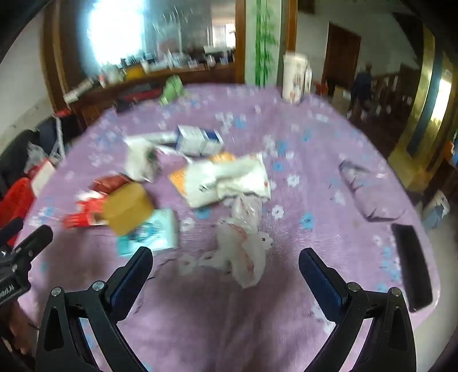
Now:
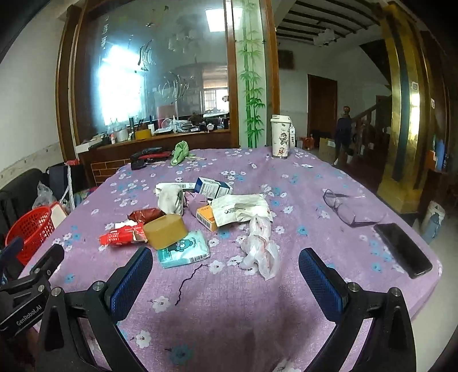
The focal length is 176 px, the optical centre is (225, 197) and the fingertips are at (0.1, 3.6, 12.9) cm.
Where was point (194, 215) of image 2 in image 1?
[169, 180]
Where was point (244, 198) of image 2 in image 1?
[231, 167]
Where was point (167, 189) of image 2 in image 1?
[135, 149]
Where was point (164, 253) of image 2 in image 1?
[123, 243]
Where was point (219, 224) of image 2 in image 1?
[192, 205]
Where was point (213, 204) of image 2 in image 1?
[187, 174]
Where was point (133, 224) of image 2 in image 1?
[98, 196]
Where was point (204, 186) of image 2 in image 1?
[186, 141]
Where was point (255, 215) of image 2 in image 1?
[243, 192]
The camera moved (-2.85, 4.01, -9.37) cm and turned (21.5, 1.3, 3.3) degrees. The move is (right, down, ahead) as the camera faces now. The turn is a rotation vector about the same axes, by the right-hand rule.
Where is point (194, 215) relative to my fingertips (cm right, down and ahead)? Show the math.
Same point in image 1: (169, 180)
Lens distortion: small
Corrected for the turn = (169, 180) rotated by (-21.5, -1.3, -3.3) degrees = (163, 251)
Parallax in y = 251 − 215 = 36 px
Pixels from centre = 251 − 197 = 54 px
Depth = (focal length × move down − pixels from centre × move ahead) ÷ parallax = (176 × 4.01 − 54 × (-9.37)) ÷ 36 = (705.76 − (-505.98)) ÷ 36 = 1211.74 ÷ 36 = 33.7 cm
Right of the camera = (x − centre x) × depth ÷ focal length = (194 − 225) × 33.7 ÷ 176 = -5.9 cm
Down from the camera = (y − centre y) × depth ÷ focal length = (215 − 197) × 33.7 ÷ 176 = 3.4 cm
From the fingertips = (right, down, depth) − fingertips = (-5.9, 3.4, 33.7) − (0.1, 3.6, 12.9) = (-6.0, -0.2, 20.8) cm
Is that point where the fingertips would close? no
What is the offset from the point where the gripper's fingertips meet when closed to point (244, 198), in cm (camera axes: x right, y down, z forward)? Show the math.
Same point in image 1: (231, 167)
Lens distortion: small
Corrected for the turn = (231, 167) rotated by (-21.5, -1.3, -3.3) degrees = (227, 234)
Parallax in y = 234 − 198 = 36 px
Pixels from centre = 234 − 197 = 37 px
Depth = (focal length × move down − pixels from centre × move ahead) ÷ parallax = (176 × 4.01 − 37 × (-9.37)) ÷ 36 = (705.76 − (-346.69)) ÷ 36 = 1052.45 ÷ 36 = 29.2 cm
Right of the camera = (x − centre x) × depth ÷ focal length = (244 − 225) × 29.2 ÷ 176 = 3.2 cm
Down from the camera = (y − centre y) × depth ÷ focal length = (198 − 197) × 29.2 ÷ 176 = 0.2 cm
From the fingertips = (right, down, depth) − fingertips = (3.2, 0.2, 29.2) − (0.1, 3.6, 12.9) = (3.1, -3.4, 16.3) cm
Is that point where the fingertips would close? no
